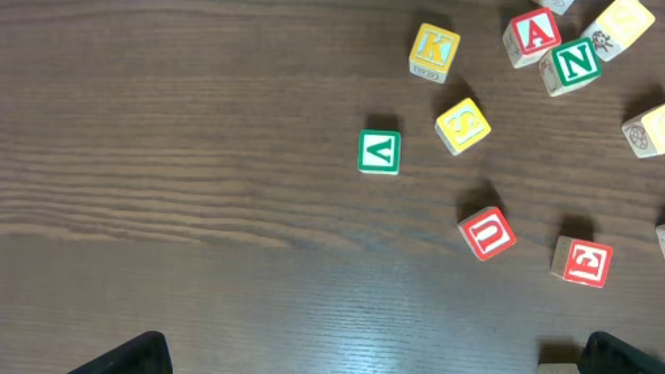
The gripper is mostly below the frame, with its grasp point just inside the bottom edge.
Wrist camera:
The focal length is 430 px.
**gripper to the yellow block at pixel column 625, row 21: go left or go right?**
Right, judging by the image.

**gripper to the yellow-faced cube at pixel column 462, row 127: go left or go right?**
Right, judging by the image.

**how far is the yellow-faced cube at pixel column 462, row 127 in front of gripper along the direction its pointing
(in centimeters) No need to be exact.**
About 24 cm along the axis.

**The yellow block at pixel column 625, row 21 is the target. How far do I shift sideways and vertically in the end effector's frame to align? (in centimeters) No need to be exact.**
Move 18 cm to the right and 6 cm up.

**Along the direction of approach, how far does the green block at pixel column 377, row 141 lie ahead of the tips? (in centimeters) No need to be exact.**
Roughly 24 cm ahead of the tips.

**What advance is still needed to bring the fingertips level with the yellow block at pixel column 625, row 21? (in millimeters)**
It's 257 mm.

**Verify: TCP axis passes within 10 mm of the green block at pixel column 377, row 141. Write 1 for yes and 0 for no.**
0

